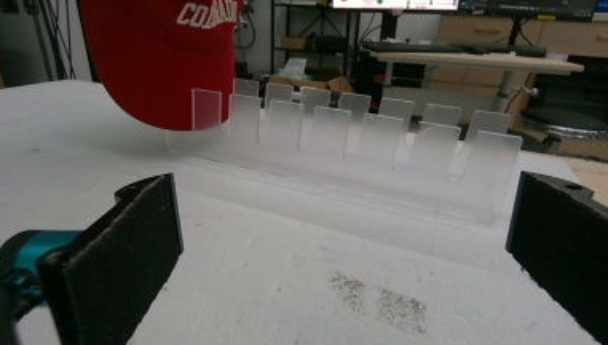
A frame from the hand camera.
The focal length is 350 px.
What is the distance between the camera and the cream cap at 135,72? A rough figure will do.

No cream cap in view, so I can't say.

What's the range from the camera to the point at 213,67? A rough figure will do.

30 cm

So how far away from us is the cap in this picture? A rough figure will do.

27 cm

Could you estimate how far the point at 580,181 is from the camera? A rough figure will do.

35 cm

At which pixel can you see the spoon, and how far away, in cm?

No spoon in view, so I can't say.

